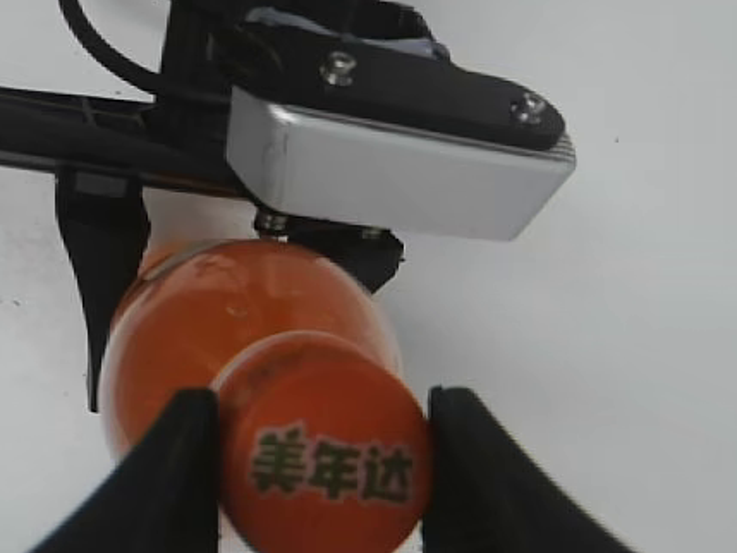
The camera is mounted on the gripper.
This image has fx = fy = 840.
> Which one's further back, the spot at (x=253, y=255) or the orange cap @ (x=322, y=474)? Not visible? Then just say n/a.
spot at (x=253, y=255)
> Tell me if the spot at (x=511, y=478) is farther away than the spot at (x=732, y=323).
no
